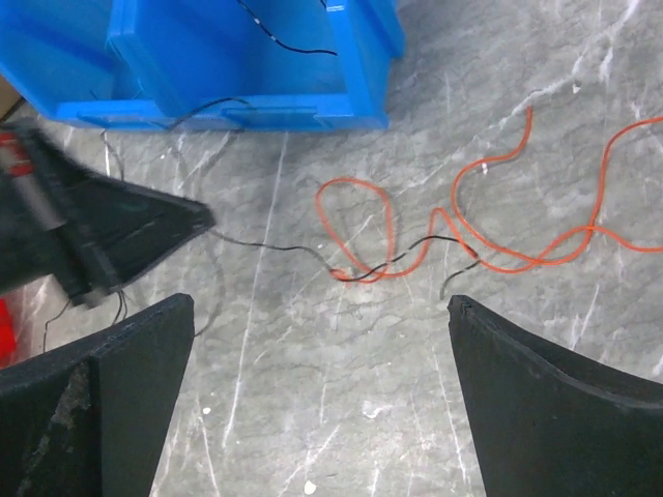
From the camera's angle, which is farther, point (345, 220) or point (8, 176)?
point (345, 220)

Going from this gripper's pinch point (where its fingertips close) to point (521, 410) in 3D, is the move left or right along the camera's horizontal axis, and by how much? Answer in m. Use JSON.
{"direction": "right", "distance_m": 0.042}

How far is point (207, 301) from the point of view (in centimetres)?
38.3

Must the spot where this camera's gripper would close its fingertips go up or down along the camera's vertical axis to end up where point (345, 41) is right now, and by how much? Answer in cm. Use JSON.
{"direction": "up", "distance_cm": 12.6}

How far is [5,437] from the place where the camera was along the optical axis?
66 mm

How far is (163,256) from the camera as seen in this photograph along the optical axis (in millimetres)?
285

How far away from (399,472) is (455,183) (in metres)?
0.203

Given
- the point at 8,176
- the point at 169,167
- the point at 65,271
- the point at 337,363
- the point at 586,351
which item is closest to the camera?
the point at 8,176

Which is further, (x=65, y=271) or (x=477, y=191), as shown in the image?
(x=477, y=191)

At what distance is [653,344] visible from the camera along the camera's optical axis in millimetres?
255

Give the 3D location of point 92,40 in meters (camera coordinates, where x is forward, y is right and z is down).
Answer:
(0.411, -0.220, -0.191)

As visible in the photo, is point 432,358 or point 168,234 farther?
point 432,358

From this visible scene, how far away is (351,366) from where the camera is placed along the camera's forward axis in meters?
0.328

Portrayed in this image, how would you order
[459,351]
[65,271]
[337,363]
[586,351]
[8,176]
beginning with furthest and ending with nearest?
1. [337,363]
2. [586,351]
3. [65,271]
4. [8,176]
5. [459,351]

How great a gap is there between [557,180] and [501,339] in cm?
21.6

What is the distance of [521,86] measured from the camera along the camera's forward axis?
0.290 metres

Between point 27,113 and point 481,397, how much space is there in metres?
0.561

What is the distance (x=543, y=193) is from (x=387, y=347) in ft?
0.478

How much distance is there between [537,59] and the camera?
28.7cm

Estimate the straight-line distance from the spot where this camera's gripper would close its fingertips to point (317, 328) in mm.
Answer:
197

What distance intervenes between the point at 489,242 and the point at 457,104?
98 mm

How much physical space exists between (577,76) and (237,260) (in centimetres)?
27.7

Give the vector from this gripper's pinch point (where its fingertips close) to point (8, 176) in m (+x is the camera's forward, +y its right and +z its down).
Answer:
(0.058, -0.145, -0.051)

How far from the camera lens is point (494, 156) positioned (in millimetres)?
295

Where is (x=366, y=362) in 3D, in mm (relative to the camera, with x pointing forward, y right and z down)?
(324, 25, 82)

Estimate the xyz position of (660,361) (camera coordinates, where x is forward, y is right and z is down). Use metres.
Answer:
(0.254, 0.189, 0.065)

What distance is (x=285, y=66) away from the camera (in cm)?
35.8
